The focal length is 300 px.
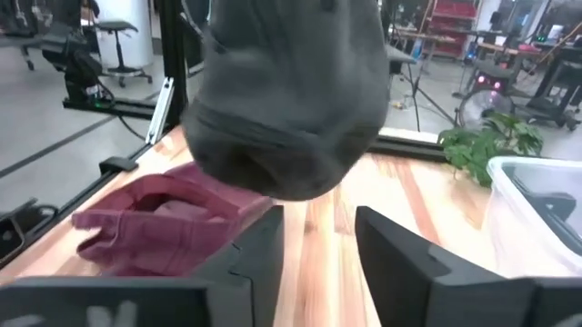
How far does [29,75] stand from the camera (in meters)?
3.306

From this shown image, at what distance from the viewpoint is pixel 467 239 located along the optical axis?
0.445 metres

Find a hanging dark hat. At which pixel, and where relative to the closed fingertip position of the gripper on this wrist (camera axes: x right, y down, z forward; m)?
[289, 100], offset (-0.012, -0.049, 0.032)

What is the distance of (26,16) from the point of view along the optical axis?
322.9cm

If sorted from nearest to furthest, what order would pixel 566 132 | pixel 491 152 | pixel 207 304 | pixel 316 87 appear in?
1. pixel 207 304
2. pixel 316 87
3. pixel 491 152
4. pixel 566 132

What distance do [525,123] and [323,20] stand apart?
61.6 cm

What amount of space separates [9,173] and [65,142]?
17.86 inches

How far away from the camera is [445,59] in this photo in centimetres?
406.9

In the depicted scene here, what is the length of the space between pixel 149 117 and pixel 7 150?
205.1cm

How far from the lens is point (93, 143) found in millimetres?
2201

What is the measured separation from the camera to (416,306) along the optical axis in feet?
0.211

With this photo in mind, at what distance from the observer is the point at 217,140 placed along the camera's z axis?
0.143 meters

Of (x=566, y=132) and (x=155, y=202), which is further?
(x=566, y=132)

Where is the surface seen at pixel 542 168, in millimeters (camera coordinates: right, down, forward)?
(294, 4, 344)

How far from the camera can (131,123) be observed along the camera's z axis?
26.75 inches

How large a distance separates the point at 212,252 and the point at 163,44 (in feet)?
1.592

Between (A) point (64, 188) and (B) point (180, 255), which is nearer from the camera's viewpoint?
(B) point (180, 255)

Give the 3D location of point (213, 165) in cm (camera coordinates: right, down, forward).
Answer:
(-4.1, 0.0, 15.4)
